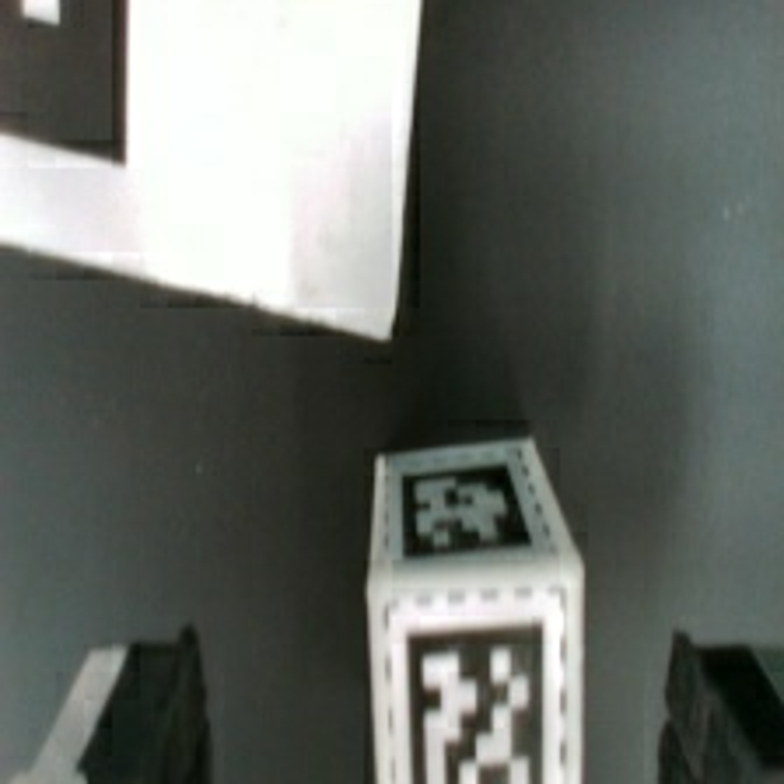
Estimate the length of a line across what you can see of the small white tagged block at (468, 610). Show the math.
Actual size ≈ 3.1 cm
Opposite edges: (369, 610), (582, 610)
Apparent size = 582 - 369 = 213 px
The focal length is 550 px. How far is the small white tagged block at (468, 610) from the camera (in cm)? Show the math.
Depth = focal length · actual size / apparent size = 550 · 3.1 / 213 = 8.0 cm
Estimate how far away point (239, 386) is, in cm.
10.7
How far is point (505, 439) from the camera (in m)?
0.108
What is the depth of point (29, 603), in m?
0.113
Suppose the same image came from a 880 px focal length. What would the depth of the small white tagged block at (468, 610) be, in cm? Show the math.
Depth = focal length · actual size / apparent size = 880 · 3.1 / 213 = 12.8 cm
